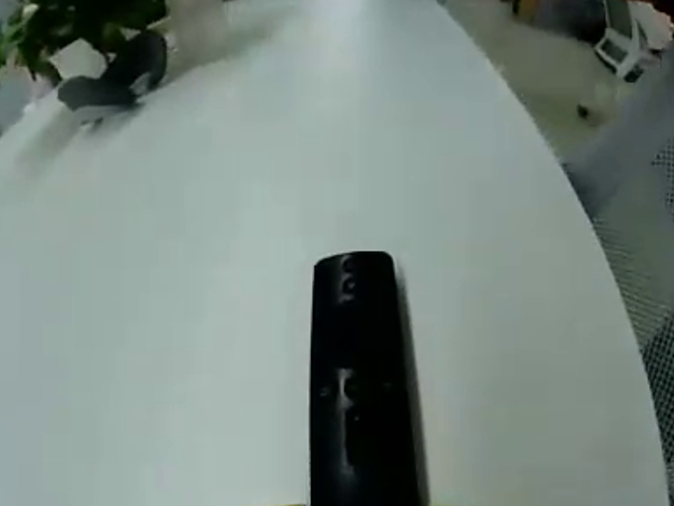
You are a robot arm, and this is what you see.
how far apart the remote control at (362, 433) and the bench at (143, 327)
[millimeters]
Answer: 135 mm
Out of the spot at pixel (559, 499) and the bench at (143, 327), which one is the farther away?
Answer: The bench at (143, 327) is further.
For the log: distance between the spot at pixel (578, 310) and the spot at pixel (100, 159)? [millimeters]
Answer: The distance is about 431 mm.
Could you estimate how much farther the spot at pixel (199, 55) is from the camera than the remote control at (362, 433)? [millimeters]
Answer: Looks like 372 mm.
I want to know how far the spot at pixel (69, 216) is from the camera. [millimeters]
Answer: I'd estimate 268 mm.
